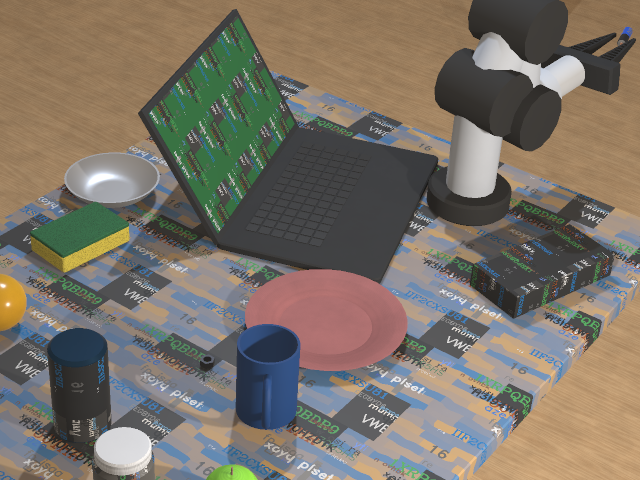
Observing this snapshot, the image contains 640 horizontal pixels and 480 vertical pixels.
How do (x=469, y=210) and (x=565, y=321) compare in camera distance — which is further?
(x=469, y=210)

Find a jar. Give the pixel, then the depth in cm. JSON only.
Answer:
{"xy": [123, 456], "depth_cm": 128.8}

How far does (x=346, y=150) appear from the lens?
2.01 metres

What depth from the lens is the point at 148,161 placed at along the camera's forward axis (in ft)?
6.31

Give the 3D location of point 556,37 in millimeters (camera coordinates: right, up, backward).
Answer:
(329, 281, -1793)

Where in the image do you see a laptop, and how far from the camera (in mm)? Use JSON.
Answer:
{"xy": [278, 166], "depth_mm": 1966}

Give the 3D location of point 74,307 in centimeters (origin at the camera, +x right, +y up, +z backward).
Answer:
(-31.9, -8.8, -167.7)

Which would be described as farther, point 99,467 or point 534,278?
point 534,278

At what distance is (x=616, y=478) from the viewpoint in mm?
2476

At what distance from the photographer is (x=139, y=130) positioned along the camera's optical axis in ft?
11.33

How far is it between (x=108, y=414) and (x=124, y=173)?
54.8 cm

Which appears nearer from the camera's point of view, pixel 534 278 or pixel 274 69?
pixel 534 278

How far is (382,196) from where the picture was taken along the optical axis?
191.2cm

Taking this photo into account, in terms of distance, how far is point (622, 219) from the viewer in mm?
1918

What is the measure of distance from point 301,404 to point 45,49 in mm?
2510

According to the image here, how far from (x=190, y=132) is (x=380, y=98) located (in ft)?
6.31

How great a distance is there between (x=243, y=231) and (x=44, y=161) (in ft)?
5.27

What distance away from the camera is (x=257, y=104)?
1.97m

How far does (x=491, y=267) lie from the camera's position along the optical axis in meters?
1.74
